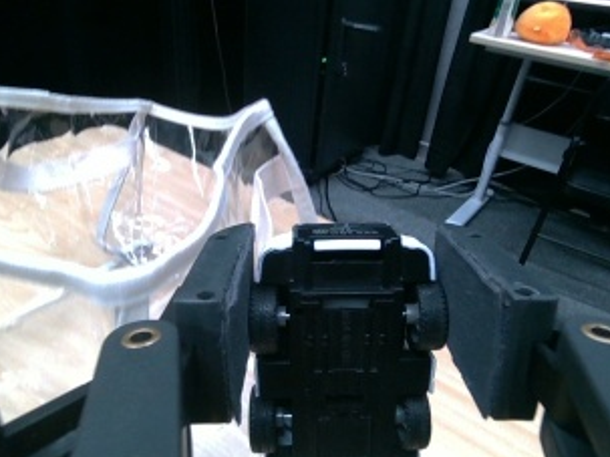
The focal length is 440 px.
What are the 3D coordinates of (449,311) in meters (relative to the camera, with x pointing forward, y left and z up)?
(0.091, -0.030, -0.017)

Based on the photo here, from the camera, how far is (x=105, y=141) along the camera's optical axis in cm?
38.1

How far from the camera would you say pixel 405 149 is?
2.163 m

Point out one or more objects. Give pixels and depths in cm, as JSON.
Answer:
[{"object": "bag", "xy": [71, 204], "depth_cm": 48.7}, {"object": "small toy car", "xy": [343, 333], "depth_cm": 9.1}]

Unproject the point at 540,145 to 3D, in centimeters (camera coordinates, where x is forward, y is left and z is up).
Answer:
(166.7, -90.6, 31.7)

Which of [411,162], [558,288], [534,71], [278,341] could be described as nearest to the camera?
[278,341]

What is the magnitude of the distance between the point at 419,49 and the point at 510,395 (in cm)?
208.4

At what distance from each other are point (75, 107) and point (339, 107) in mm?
1452

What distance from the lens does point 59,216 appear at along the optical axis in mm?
475

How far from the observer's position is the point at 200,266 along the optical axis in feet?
0.271

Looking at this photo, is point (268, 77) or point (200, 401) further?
point (268, 77)

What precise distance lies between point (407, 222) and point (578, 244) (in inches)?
26.56

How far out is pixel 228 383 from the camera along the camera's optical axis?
7.2 centimetres

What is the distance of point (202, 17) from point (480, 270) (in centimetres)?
155.0

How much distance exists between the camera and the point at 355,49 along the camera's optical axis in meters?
1.620

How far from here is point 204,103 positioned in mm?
1601

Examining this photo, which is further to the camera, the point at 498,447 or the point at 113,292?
the point at 498,447

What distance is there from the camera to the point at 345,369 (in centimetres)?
9.3
